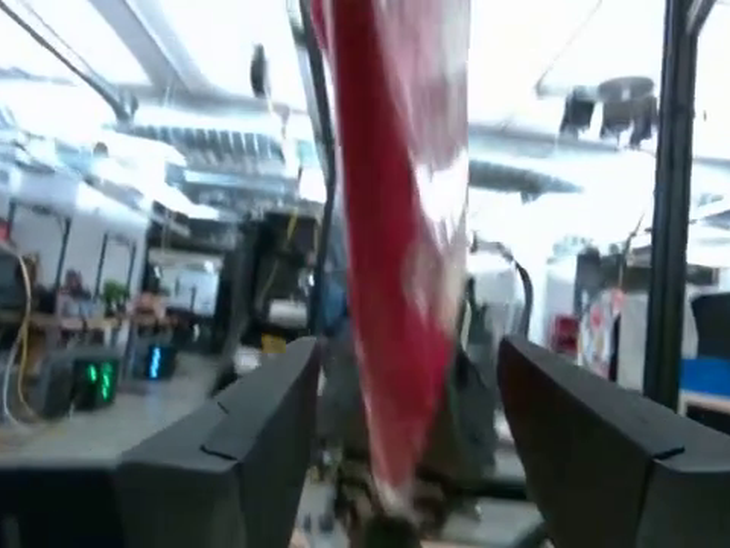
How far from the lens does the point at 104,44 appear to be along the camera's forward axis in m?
3.592

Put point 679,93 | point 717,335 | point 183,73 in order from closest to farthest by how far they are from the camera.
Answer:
point 679,93
point 717,335
point 183,73

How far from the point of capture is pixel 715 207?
12.571 feet

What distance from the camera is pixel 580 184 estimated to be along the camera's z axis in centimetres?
426.1

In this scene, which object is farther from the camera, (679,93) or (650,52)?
(650,52)

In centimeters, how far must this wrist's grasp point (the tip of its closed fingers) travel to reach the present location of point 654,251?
65.9

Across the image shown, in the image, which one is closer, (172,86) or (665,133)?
(665,133)

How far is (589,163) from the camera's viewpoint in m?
4.172

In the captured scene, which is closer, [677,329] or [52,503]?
[52,503]

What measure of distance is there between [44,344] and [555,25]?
4.675 m

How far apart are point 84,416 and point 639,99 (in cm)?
495.9

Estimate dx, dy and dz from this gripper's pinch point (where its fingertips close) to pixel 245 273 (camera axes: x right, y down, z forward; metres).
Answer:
(-0.273, -0.022, 0.979)

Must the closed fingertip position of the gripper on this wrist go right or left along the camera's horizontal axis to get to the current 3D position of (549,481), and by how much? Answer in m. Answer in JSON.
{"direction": "right", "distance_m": 0.021}

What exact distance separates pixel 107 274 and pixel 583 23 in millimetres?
4510

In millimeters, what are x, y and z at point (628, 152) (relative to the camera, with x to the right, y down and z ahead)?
(2171, -995, 4044)

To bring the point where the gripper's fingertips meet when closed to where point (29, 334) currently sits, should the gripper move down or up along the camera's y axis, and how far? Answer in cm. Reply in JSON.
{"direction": "down", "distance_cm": 49.2}

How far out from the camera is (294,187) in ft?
16.452

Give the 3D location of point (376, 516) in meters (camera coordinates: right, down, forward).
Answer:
(0.007, 0.144, 0.291)

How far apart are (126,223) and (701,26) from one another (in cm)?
509.0

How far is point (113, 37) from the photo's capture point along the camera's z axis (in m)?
3.505

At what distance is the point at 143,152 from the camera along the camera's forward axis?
480.6 cm

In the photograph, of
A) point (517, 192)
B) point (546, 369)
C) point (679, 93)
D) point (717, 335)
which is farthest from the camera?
point (517, 192)

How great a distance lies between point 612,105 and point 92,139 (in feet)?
14.640

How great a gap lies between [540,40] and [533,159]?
3.874 ft

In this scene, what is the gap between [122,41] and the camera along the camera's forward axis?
353.4cm

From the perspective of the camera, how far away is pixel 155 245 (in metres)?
4.980

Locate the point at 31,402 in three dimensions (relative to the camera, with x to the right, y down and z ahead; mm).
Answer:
(-2756, 1061, 4005)
